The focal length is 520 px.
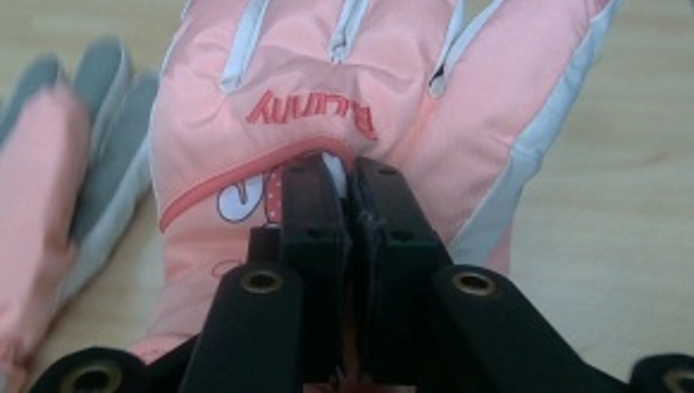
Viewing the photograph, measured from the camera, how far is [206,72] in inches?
5.61

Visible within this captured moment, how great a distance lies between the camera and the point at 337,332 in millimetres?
82

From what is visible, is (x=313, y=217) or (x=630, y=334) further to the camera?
(x=630, y=334)

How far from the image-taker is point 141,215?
0.745ft

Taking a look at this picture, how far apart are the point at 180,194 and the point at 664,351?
18.9cm

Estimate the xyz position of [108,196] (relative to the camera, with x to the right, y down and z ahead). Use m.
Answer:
(-0.097, 0.000, 0.202)

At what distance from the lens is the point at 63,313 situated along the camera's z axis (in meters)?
0.202

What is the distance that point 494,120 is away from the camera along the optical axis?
0.121 m

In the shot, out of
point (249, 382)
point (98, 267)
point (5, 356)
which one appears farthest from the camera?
point (98, 267)

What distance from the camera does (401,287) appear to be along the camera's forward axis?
0.259ft

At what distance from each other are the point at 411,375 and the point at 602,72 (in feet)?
0.841

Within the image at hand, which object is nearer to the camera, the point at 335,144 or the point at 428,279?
the point at 428,279

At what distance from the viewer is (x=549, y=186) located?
248 millimetres

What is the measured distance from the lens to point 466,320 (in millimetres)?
66

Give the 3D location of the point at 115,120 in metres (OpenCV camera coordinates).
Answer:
(-0.103, -0.034, 0.219)

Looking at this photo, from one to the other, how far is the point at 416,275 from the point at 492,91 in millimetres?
61

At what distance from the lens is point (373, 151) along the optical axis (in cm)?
12.9

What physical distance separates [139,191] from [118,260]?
0.032 meters

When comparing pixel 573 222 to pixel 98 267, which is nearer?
pixel 98 267

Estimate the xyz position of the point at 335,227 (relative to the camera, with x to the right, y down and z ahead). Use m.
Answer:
(-0.002, 0.005, 0.083)

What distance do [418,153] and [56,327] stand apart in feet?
0.542

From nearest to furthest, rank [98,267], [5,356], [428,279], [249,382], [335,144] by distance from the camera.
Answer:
[249,382], [428,279], [335,144], [5,356], [98,267]
